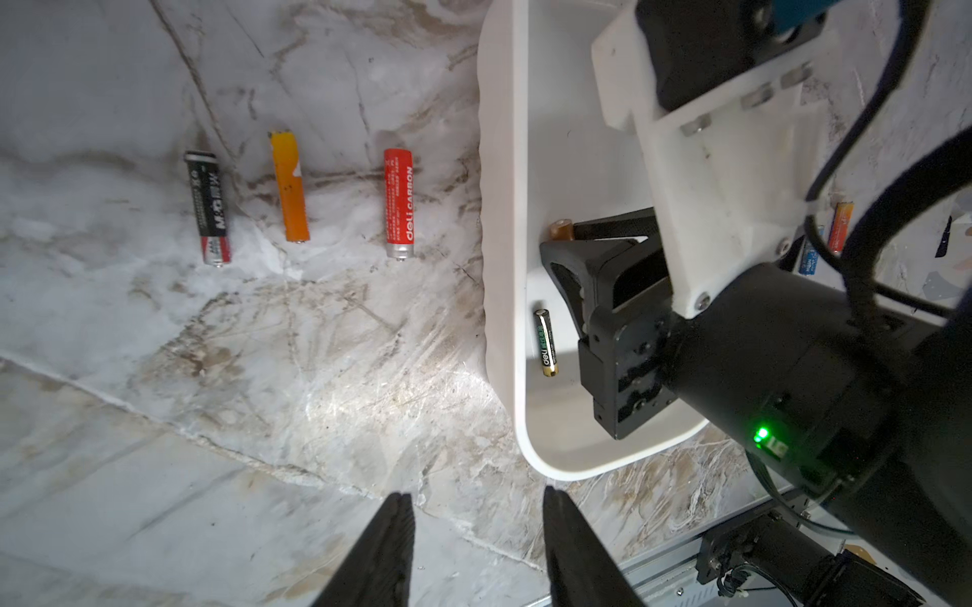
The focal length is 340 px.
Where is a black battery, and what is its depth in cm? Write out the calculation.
Pixel: (545, 342)
Edge pixels: (540, 308), (551, 376)
Apparent span = sqrt((551 - 540)^2 + (376 - 308)^2) = 69 px
Actual span ≈ 4.6 cm
Distance from the camera = focal length * actual span / apparent span = 340 * 4.6 / 69 = 22.7 cm
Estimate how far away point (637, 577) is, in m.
0.36
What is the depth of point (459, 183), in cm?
18.6
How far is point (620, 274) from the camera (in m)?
0.13
